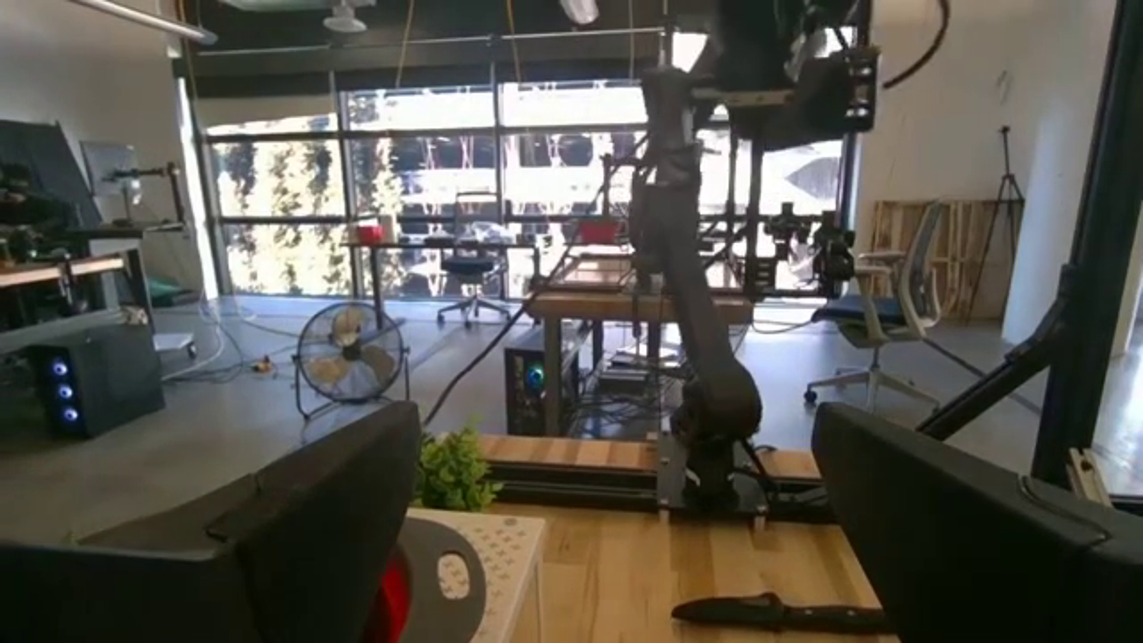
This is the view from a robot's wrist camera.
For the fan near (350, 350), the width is 57.4 centimetres.
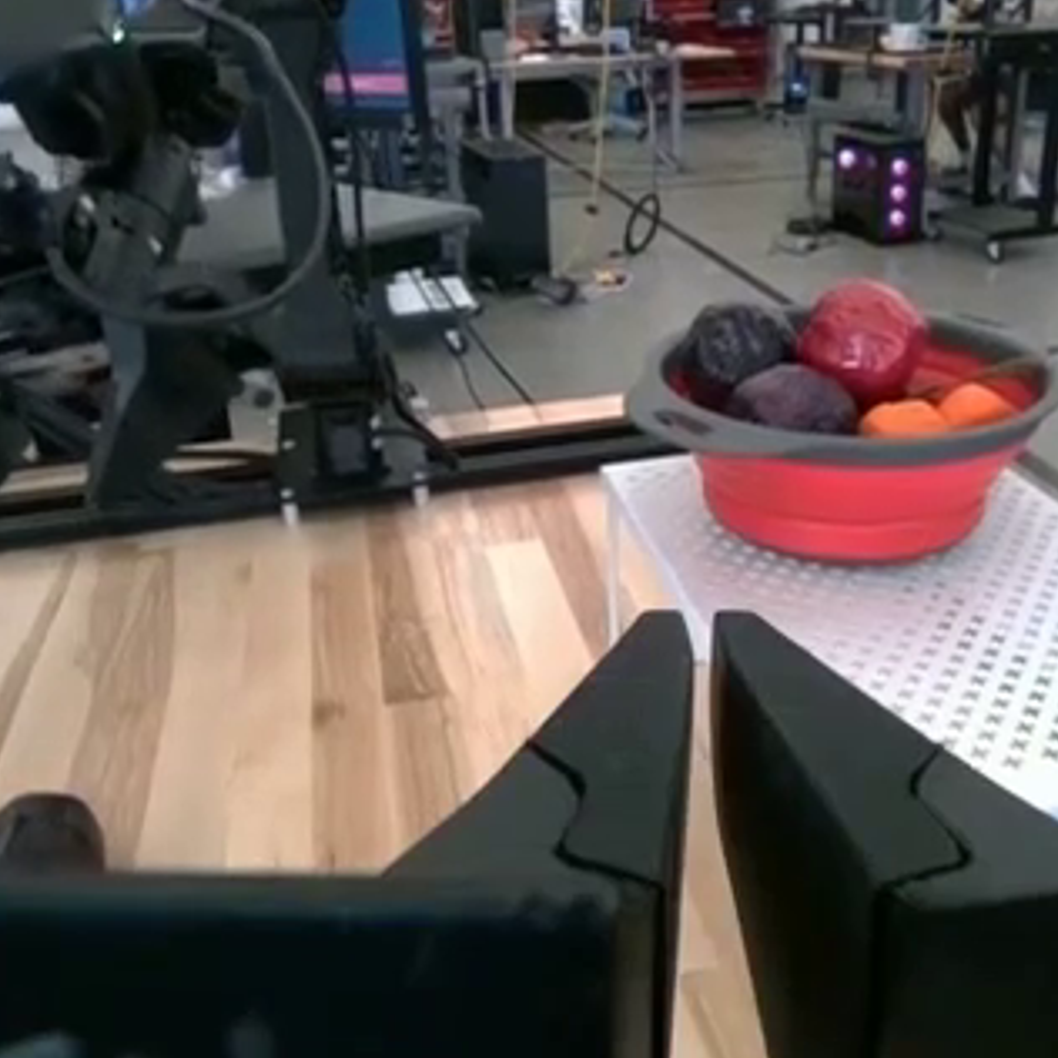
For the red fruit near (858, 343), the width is 5.5 centimetres.
